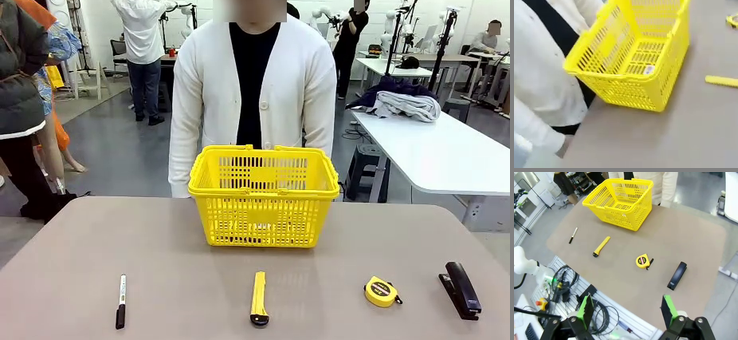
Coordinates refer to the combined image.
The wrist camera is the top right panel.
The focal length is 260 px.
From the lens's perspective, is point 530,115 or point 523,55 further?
point 530,115

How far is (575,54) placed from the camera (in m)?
0.678

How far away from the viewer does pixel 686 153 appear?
23.83 inches

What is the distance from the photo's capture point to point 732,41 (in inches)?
30.69

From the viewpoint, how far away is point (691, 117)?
2.170ft

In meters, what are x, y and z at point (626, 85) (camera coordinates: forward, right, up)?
(0.614, 0.000, -0.003)

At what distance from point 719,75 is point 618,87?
294 millimetres

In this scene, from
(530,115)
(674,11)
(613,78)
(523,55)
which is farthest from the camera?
(674,11)

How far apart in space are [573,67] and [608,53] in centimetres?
16.1

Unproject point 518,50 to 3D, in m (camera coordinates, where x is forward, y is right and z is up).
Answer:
(0.629, -0.273, 0.089)

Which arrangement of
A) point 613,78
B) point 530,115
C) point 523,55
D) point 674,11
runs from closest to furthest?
1. point 613,78
2. point 523,55
3. point 530,115
4. point 674,11

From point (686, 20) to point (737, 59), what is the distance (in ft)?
0.637

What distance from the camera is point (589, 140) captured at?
0.725 metres

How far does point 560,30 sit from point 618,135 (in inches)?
12.98

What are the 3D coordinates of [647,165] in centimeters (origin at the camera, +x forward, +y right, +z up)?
(61.9, 5.0, -19.9)

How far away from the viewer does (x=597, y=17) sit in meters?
0.761

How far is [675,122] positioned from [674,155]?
0.093 m

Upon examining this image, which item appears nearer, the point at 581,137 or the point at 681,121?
the point at 681,121

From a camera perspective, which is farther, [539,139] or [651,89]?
[539,139]

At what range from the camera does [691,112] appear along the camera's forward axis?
0.672 metres

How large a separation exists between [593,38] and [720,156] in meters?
0.466

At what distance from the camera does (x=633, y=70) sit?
0.835 metres

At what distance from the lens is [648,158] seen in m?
0.632
